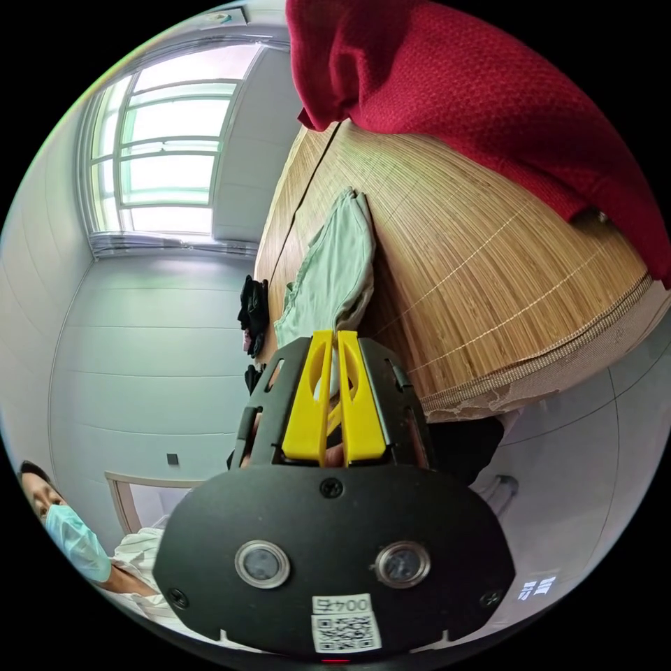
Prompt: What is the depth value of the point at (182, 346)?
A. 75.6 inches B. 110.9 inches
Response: A. 75.6 inches

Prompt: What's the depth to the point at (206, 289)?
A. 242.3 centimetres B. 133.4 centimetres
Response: A. 242.3 centimetres

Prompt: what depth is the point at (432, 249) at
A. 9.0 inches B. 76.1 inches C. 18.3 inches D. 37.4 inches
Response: A. 9.0 inches

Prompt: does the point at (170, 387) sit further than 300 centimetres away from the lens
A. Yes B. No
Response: B. No

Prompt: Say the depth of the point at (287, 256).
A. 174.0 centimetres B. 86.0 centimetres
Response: B. 86.0 centimetres

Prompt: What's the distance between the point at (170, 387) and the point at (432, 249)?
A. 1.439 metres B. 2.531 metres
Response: B. 2.531 metres

